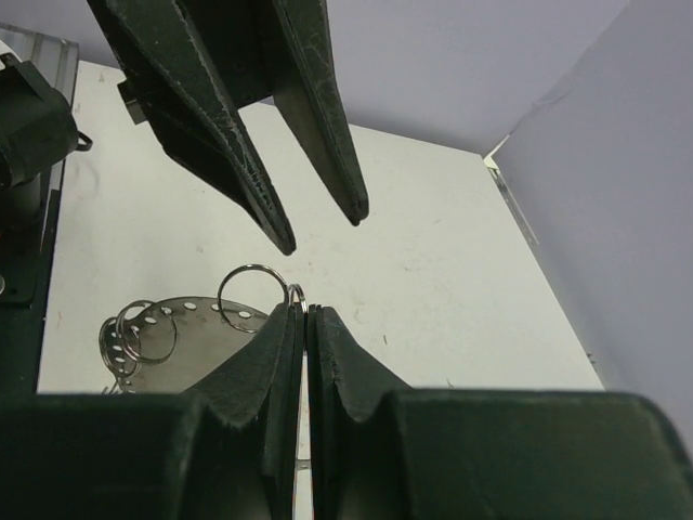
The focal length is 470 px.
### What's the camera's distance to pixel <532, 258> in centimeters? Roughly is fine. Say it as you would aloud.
eighty centimetres

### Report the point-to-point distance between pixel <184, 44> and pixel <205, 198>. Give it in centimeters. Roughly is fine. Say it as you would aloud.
forty-three centimetres

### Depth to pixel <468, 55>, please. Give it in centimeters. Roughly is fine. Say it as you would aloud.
seventy-four centimetres

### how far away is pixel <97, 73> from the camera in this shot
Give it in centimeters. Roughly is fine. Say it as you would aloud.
fifty-eight centimetres

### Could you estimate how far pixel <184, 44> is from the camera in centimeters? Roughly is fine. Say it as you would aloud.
thirteen centimetres

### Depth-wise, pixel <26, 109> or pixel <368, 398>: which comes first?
pixel <368, 398>

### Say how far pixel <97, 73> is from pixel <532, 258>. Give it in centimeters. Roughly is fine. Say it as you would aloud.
seventy-one centimetres

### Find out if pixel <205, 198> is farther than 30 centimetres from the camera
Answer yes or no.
yes

